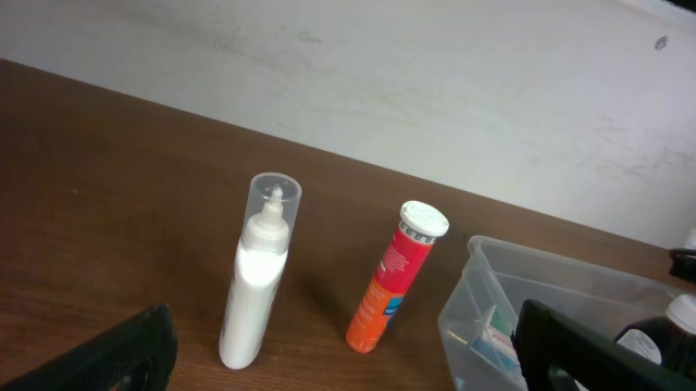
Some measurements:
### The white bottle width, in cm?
about 2.6 centimetres

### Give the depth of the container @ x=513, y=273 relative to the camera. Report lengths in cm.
about 32.7 centimetres

